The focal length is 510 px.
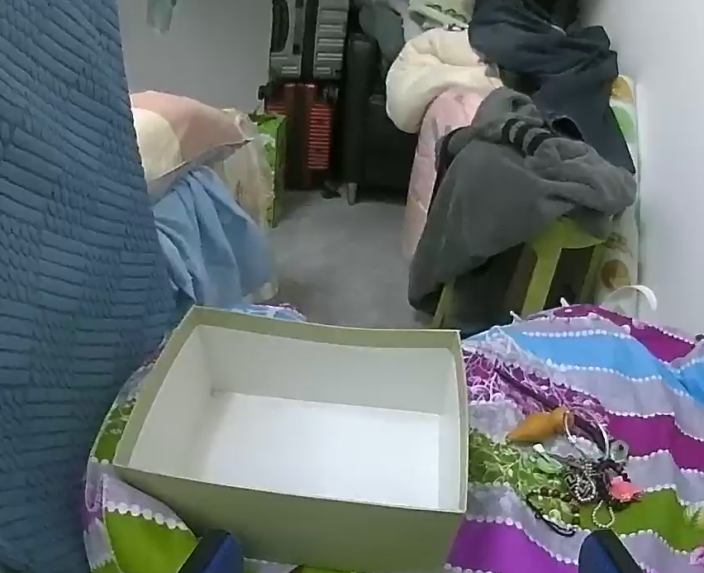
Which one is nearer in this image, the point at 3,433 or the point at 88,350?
the point at 3,433

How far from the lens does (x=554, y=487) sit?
426 millimetres

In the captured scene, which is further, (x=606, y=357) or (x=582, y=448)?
(x=606, y=357)

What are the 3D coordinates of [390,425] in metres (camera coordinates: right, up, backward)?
(0.036, -0.133, -0.477)

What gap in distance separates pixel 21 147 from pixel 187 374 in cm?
25.1

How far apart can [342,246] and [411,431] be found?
1193mm

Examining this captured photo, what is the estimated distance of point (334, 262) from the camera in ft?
5.109

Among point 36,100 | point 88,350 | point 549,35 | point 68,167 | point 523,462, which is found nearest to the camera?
point 36,100

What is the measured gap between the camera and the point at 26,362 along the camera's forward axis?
12.57 inches

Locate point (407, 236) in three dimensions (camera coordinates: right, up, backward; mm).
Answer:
(165, 151, -1531)

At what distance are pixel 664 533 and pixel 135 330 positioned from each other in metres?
0.559

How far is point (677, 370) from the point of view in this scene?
0.562 metres

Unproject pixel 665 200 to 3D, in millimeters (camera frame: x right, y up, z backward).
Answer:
(645, 214, -923)

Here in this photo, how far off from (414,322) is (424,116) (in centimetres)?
58.2

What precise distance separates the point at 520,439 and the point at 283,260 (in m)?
1.168

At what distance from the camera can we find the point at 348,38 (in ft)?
5.272

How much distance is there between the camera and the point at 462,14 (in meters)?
1.392

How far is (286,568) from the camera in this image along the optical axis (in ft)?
1.151

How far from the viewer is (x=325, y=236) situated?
1683 mm

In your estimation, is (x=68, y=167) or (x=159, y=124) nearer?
(x=68, y=167)

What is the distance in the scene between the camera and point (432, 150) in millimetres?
1310

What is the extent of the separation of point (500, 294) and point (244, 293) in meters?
0.623

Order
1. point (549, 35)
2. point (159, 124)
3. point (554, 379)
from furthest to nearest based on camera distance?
point (549, 35)
point (159, 124)
point (554, 379)
